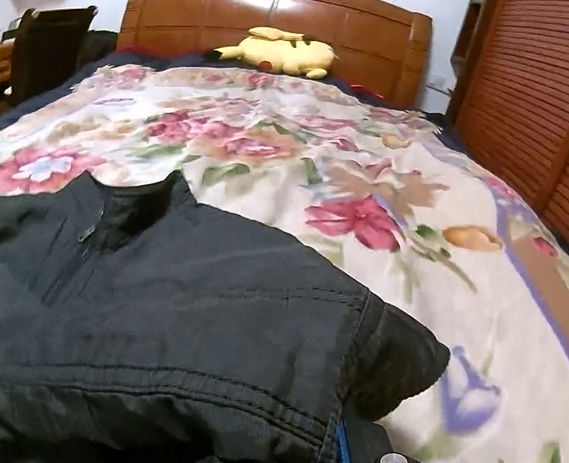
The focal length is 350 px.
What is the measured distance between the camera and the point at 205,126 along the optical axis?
0.74 metres

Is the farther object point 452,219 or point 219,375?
point 452,219

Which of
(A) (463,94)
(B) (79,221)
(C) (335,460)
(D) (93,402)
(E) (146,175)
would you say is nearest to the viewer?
(C) (335,460)

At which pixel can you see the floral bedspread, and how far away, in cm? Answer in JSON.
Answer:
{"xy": [424, 270], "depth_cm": 38.6}

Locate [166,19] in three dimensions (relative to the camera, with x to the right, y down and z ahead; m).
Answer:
(-0.517, -0.961, 1.333)

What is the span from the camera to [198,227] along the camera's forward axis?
33.9cm

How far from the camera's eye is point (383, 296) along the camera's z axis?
335 millimetres

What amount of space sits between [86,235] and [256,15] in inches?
54.04

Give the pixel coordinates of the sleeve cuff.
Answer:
[400,361]

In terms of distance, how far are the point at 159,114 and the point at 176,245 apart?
23.12 inches

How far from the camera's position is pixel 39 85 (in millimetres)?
937

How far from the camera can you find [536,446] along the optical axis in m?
0.20

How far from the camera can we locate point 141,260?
0.30m

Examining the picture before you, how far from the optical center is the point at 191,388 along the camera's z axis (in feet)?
0.28

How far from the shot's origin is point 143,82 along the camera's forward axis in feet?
3.65

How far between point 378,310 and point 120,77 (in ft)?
4.28

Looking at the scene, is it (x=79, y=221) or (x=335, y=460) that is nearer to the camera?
(x=335, y=460)

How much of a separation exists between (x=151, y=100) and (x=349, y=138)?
537 millimetres

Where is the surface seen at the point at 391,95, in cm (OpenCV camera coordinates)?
(43.9, -60.3, 144.1)
